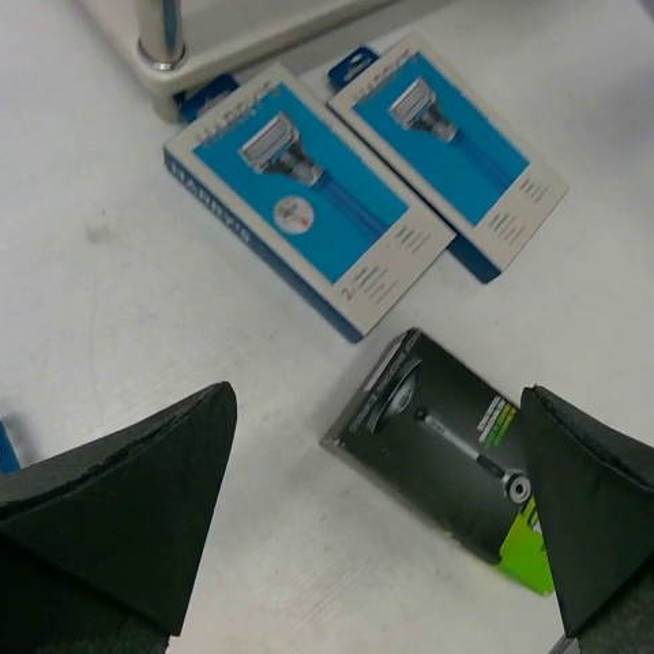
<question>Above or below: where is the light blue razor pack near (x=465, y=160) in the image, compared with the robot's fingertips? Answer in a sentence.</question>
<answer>In the image, the light blue razor pack near (x=465, y=160) is above the robot's fingertips.</answer>
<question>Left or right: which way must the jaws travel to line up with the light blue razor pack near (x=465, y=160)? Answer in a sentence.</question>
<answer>With the gripper as reference, the light blue razor pack near (x=465, y=160) sits to the right.</answer>
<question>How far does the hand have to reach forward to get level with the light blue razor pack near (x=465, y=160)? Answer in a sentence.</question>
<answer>The remaining forward travel before the fingers are even with the light blue razor pack near (x=465, y=160) is 30.4 cm.</answer>
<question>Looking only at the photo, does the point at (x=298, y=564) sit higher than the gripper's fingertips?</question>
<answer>No.</answer>
